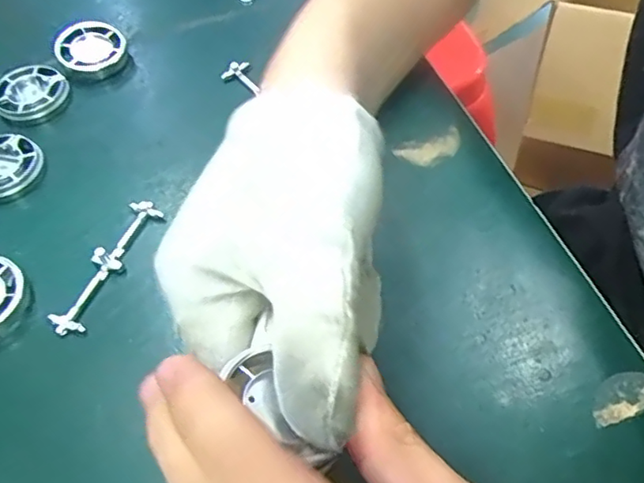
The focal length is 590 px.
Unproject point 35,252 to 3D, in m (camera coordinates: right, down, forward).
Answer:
(-0.134, 0.005, 0.283)

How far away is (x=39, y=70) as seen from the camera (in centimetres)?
34.3

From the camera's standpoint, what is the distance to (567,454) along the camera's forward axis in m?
0.213

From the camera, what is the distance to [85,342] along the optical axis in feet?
0.834

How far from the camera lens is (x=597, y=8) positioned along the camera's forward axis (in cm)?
89.0

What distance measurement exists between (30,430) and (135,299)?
0.065 meters

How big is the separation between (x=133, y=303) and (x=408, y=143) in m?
0.155

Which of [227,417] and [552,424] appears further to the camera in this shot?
[552,424]

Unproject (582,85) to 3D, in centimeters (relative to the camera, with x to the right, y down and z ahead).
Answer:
(42.4, -25.3, 94.2)

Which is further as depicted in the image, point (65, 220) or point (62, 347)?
point (65, 220)

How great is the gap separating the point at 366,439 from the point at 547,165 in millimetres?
1158

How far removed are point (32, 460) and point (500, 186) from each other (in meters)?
0.234

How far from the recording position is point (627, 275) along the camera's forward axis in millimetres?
320

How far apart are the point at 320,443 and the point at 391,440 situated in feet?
0.068

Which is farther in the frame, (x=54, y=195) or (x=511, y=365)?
(x=54, y=195)

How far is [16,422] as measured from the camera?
245 millimetres

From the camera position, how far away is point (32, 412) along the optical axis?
24.6cm

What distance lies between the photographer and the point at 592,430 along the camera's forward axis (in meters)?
0.219

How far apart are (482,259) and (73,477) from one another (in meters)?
0.188

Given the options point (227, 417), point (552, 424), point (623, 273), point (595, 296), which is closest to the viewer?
point (227, 417)

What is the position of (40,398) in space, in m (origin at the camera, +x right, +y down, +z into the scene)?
(-0.115, 0.064, 0.248)

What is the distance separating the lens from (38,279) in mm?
275

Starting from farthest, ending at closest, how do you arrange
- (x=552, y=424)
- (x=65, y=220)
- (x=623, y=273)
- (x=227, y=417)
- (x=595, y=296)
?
(x=623, y=273), (x=65, y=220), (x=595, y=296), (x=552, y=424), (x=227, y=417)
